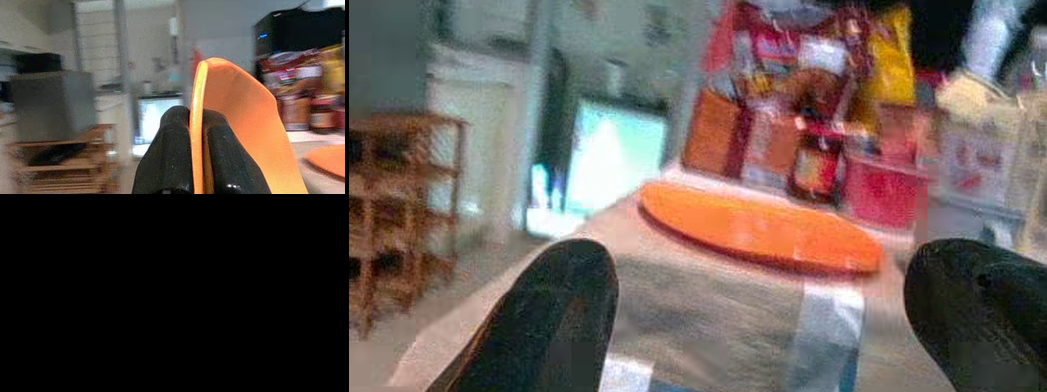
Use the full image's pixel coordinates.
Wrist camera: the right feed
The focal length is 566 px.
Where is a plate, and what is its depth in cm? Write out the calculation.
Pixel: (762, 230)
Endpoints: (637, 199), (884, 260)
Size in pixels = √((884 − 637)² + (260 − 199)²) = 254 px
True size ≈ 21.6 cm
Depth = focal length × true size / size in pixels = 566 × 21.6 / 254 = 48.1 cm
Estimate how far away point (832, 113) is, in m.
0.784
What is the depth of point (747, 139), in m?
0.796
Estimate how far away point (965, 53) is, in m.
0.904
